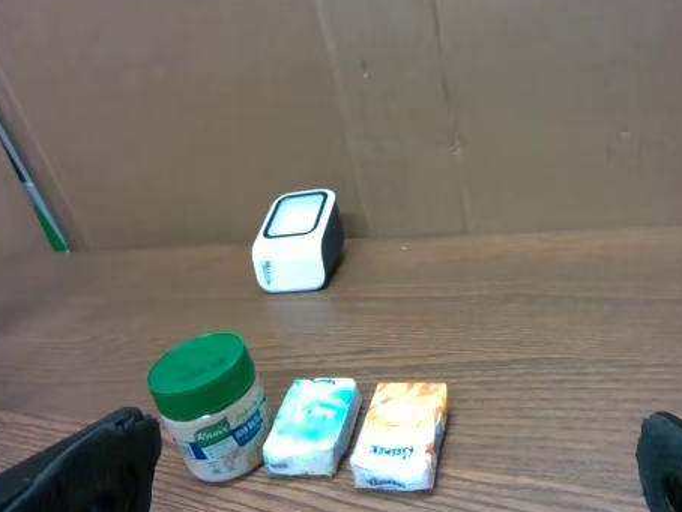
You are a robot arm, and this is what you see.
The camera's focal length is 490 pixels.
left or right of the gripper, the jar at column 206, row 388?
left
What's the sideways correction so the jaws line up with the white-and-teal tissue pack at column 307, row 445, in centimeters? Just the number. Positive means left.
6.8
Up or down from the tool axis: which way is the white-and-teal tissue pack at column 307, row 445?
down
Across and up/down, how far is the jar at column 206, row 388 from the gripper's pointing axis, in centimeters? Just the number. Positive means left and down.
(12.8, 13.2)
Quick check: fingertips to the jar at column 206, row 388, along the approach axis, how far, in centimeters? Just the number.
17.1
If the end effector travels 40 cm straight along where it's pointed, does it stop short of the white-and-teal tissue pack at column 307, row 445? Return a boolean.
False
